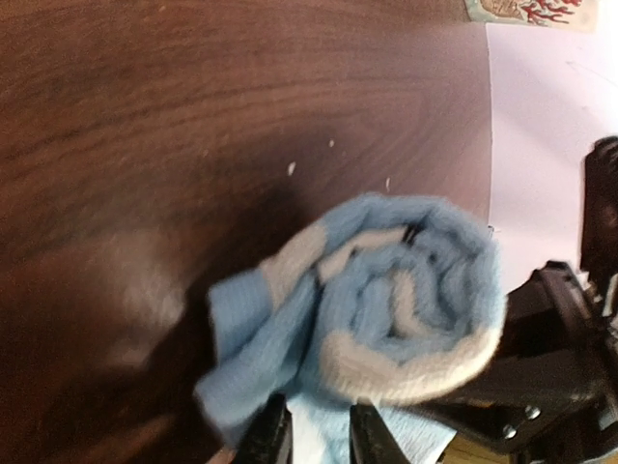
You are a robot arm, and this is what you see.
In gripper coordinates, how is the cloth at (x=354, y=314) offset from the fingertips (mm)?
Travel 8 millimetres right, 39 millimetres up and 0 millimetres forward.

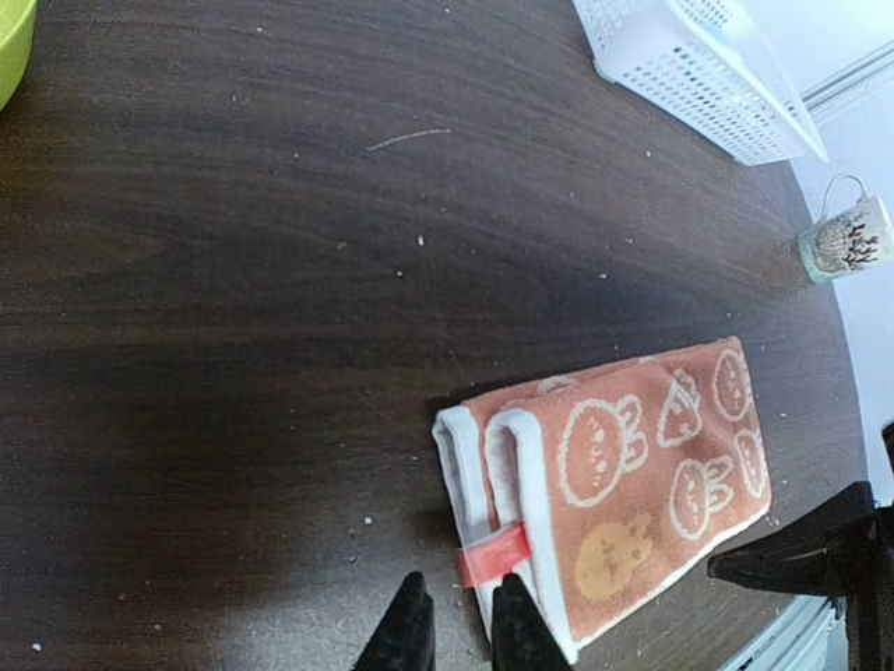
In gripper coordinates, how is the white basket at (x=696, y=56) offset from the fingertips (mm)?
Travel 184 millimetres right, 178 millimetres up and 299 millimetres forward.

